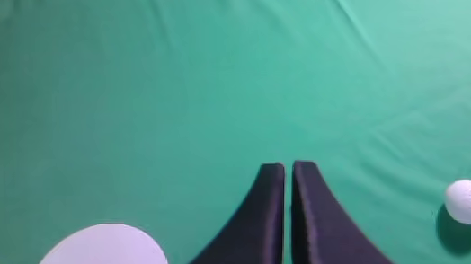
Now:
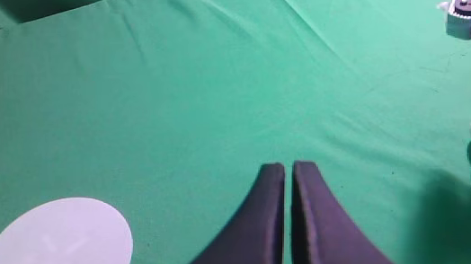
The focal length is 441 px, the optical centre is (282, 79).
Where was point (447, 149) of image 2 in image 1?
out of view
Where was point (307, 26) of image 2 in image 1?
[347, 16]
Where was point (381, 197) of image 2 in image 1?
[419, 243]
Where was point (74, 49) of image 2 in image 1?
[91, 27]
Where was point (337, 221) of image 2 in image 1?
on the gripper
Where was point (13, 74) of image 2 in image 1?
[27, 55]
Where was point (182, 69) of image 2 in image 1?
[210, 63]
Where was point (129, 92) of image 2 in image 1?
[154, 89]
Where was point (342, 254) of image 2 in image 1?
on the gripper
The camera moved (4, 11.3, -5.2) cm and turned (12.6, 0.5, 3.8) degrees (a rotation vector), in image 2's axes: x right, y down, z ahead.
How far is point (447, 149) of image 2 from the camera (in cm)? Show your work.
Match in image 1: out of view, so can't triangulate
Estimated depth ≈ 45.3 cm
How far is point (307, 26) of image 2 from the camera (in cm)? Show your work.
Match in image 1: (347, 16)
Lens distortion: small
Corrected for the turn = (347, 16) rotated by (-12.6, -0.5, -3.8) degrees = (341, 109)
Disparity in y = 109 − 26 = 83 px
Pixels from centre = 109 − 79 = 30 px
Depth = (focal length × move down − pixels from centre × move ahead) ÷ disparity = (441 × 11.3 − 30 × (-5.2)) ÷ 83 = (4983.3 − (-156)) ÷ 83 = 5139.3 ÷ 83 = 61.9 cm
